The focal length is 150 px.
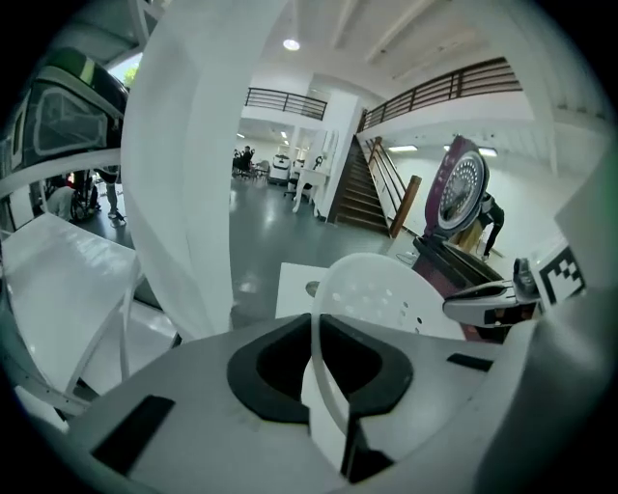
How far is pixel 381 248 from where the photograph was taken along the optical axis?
2193mm

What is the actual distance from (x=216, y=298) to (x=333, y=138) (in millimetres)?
2858

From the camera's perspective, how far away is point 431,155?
2733mm

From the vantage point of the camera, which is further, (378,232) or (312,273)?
(378,232)

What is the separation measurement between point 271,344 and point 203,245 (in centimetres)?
40.0

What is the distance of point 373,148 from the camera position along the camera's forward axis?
11.646 feet

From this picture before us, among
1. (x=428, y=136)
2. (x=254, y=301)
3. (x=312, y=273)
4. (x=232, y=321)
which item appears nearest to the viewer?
(x=312, y=273)

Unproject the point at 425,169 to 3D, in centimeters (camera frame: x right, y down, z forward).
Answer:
(291.9, -197.6, 295.8)

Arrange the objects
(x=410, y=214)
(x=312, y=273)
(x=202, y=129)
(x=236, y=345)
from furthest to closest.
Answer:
(x=410, y=214) → (x=312, y=273) → (x=202, y=129) → (x=236, y=345)

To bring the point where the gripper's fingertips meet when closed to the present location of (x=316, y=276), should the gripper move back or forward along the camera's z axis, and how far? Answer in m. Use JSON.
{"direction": "forward", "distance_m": 0.274}

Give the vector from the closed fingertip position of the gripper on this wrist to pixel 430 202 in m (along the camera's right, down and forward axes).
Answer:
(0.275, -0.158, 0.177)

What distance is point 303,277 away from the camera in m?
0.37

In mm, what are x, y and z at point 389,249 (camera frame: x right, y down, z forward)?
(1264, 69, 2230)

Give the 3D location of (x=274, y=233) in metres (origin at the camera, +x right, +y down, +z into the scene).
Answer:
(-0.479, -0.143, 1.792)

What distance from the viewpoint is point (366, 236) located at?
241.3 cm

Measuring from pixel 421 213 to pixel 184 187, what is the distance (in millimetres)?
4287

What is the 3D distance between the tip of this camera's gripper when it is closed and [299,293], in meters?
0.22

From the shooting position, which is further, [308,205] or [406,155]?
[406,155]

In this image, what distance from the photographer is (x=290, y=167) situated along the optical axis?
4359 millimetres

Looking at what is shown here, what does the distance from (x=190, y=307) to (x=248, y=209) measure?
2127 mm

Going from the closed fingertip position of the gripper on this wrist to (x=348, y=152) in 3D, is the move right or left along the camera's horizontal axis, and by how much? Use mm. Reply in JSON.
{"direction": "right", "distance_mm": 510}

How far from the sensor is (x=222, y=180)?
0.38 meters

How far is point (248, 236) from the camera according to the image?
1593 mm

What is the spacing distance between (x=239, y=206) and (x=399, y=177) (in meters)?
3.21

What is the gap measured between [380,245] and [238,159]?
15.955ft

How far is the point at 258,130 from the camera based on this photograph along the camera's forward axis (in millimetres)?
4126

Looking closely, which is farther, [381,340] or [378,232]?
[378,232]
